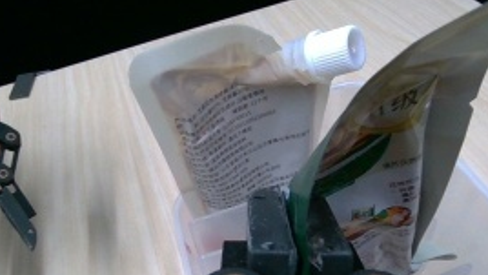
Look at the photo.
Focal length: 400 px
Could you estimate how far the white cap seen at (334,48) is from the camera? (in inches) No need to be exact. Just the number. 6
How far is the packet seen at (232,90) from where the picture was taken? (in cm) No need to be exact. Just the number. 17
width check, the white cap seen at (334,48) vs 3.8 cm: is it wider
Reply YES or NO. NO
